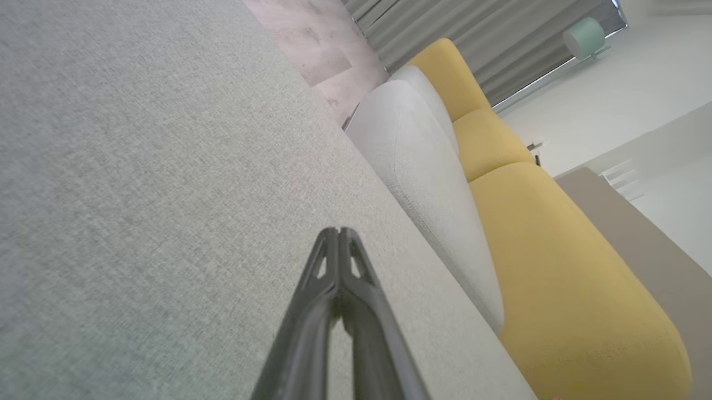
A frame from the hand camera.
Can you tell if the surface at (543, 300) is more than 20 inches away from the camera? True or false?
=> true
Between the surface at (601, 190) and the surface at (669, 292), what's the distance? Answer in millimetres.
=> approximately 677 millimetres
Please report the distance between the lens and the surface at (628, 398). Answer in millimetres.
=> approximately 717 millimetres
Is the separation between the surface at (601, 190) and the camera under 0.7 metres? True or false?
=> false
